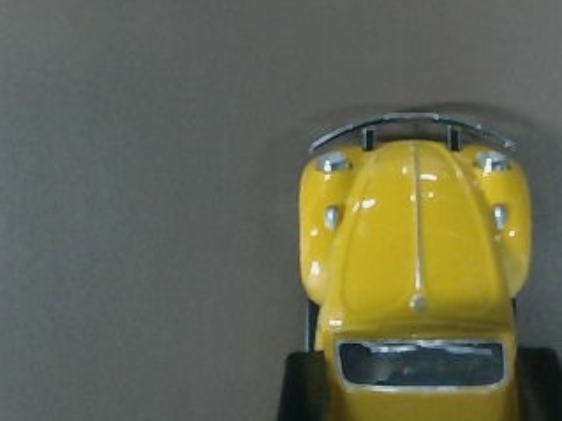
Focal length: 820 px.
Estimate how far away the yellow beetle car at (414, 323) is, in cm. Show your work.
Physical size ~ 3.6 cm
Opposite edges: (314, 323), (513, 323)
Apparent size = 513 - 314 = 199 px
Depth = focal length * physical size / apparent size = 820 * 3.6 / 199 = 14.8 cm
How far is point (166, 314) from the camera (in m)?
0.18
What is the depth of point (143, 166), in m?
0.19
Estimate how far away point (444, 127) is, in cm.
18.8
